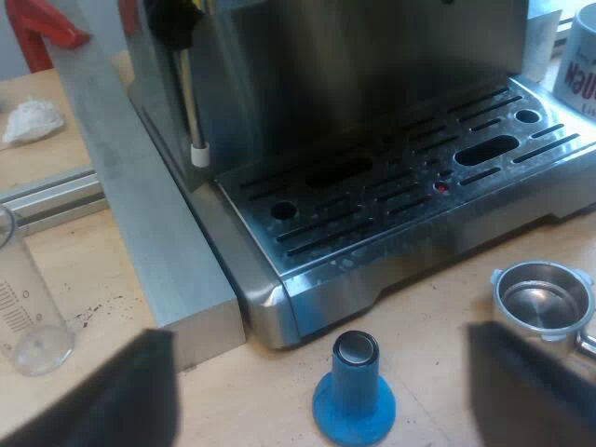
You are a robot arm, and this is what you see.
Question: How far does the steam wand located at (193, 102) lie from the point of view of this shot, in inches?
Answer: The steam wand located at (193, 102) is at a depth of 14.7in.

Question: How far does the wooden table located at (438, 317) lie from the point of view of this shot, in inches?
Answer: The wooden table located at (438, 317) is at a depth of 15.8in.

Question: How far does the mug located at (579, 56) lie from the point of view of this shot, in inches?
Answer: The mug located at (579, 56) is at a depth of 20.2in.

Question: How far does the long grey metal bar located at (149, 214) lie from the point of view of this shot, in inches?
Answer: The long grey metal bar located at (149, 214) is at a depth of 16.4in.

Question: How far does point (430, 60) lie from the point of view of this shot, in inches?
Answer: Point (430, 60) is at a depth of 18.1in.

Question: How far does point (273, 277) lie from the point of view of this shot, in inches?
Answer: Point (273, 277) is at a depth of 14.2in.

